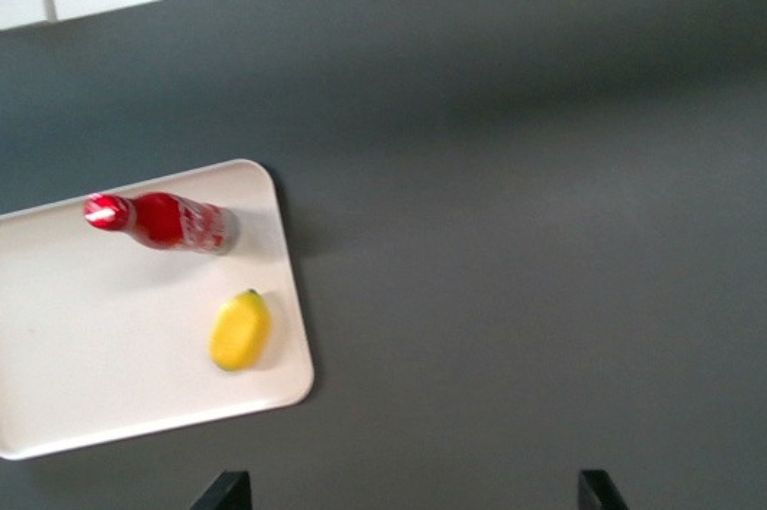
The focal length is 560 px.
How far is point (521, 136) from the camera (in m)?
0.585
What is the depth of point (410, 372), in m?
0.590
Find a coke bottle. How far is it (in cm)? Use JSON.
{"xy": [163, 221], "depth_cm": 45.8}
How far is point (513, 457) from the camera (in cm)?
58.5
